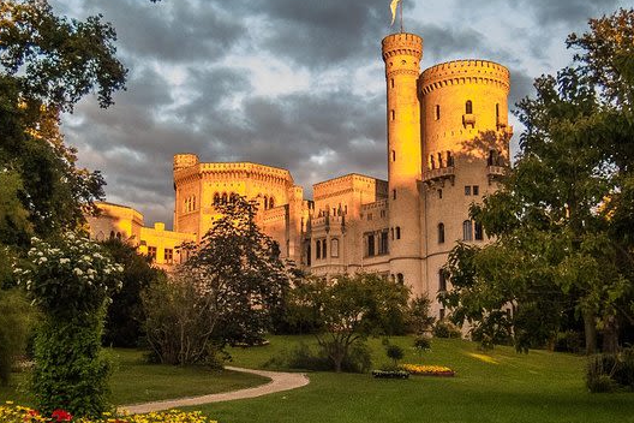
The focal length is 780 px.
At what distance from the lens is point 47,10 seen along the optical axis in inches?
777

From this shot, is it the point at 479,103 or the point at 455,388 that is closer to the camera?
the point at 455,388

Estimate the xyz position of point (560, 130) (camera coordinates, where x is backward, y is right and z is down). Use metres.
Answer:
(-16.98, 5.30, -1.77)

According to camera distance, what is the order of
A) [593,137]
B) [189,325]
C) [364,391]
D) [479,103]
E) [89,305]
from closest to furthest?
[89,305], [593,137], [364,391], [189,325], [479,103]

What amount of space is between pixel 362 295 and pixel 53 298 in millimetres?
18542

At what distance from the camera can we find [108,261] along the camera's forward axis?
1039 cm

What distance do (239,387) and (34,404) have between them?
1173cm

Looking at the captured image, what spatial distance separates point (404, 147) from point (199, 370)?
109 feet

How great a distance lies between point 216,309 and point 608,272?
15589 mm

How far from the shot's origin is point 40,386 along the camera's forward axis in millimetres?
10194

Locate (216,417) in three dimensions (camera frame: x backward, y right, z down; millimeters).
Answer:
(-13867, -1775, 3645)

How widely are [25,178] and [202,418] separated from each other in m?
14.8

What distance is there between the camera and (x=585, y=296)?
17.5 meters

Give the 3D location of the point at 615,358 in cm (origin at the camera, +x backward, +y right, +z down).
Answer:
(-2250, 859, 423)

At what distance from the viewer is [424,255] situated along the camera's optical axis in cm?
5588

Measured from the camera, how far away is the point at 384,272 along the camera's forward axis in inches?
2265

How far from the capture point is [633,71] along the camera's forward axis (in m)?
16.2

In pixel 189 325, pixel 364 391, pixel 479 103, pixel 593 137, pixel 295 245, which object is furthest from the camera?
pixel 295 245

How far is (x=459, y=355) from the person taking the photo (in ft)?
120

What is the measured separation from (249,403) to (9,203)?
25.3ft

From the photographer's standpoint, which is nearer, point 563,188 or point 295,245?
point 563,188

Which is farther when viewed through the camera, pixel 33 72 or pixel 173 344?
pixel 173 344

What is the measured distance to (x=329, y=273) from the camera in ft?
204
